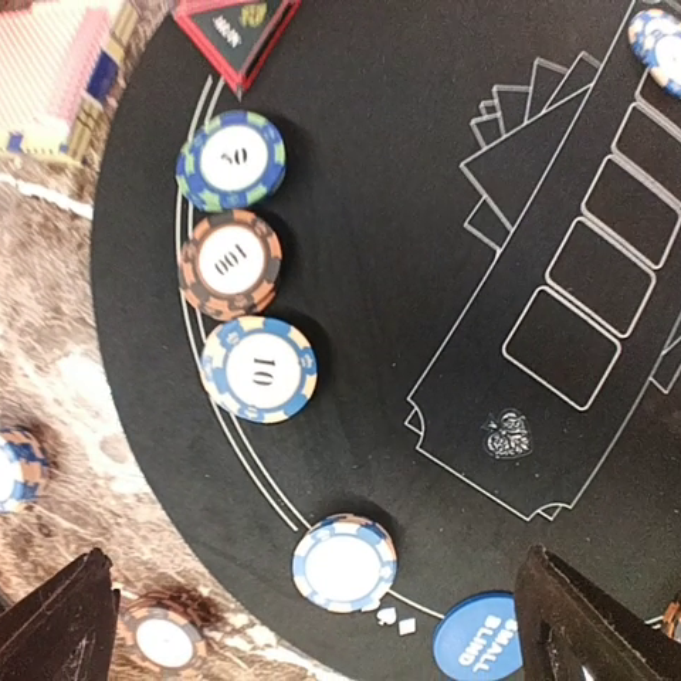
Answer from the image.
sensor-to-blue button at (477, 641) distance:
18 centimetres.
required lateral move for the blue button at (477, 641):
Right.
